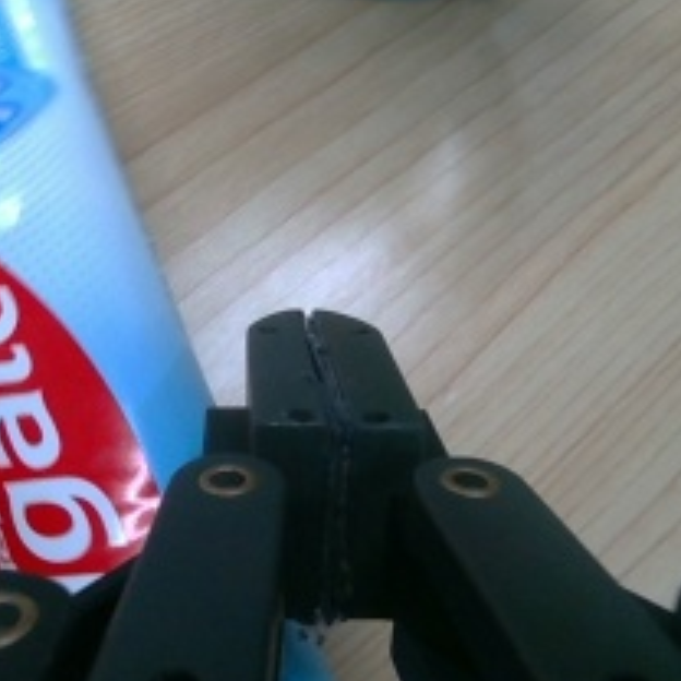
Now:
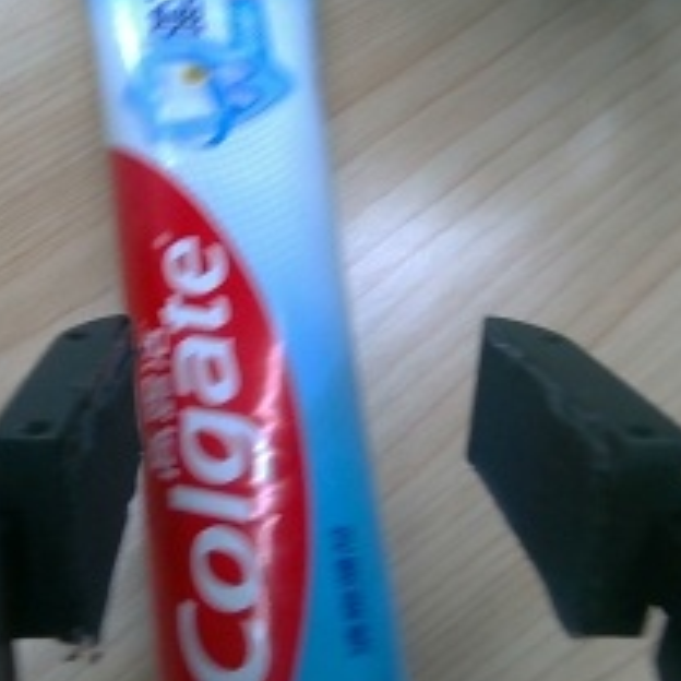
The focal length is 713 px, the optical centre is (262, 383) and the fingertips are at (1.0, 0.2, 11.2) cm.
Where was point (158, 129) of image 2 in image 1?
out of view
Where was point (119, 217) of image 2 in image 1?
out of view
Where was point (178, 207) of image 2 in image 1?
out of view
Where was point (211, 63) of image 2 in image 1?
out of view
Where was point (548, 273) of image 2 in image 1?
[391, 312]
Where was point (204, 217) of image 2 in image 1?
out of view
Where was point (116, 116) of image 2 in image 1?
out of view
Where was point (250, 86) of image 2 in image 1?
[5, 100]
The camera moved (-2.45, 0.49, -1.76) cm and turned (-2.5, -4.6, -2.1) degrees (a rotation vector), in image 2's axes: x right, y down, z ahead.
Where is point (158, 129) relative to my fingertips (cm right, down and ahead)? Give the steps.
Match in image 1: out of view, so can't triangulate
Depth by eye ≈ 12.9 cm
Right of the camera = (x - centre x) × depth / focal length = (158 - 262) × 12.9 / 713 = -1.9 cm
Down from the camera = (y - centre y) × depth / focal length = (129 - 383) × 12.9 / 713 = -4.6 cm
Offset = (right, down, depth) - fingertips = (-1.9, -4.6, 12.9) - (1.0, 0.2, 11.2) = (-2.9, -4.8, 1.7) cm
Is that point where the fingertips would close? no
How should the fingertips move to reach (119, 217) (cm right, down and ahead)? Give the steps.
Match in image 1: out of view, so can't triangulate
Depth by eye ≈ 13.0 cm
Right of the camera = (x - centre x) × depth / focal length = (119 - 262) × 13.0 / 713 = -2.6 cm
Down from the camera = (y - centre y) × depth / focal length = (217 - 383) × 13.0 / 713 = -3.0 cm
Offset = (right, down, depth) - fingertips = (-2.6, -3.0, 13.0) - (1.0, 0.2, 11.2) = (-3.6, -3.2, 1.8) cm
Is that point where the fingertips would close? no
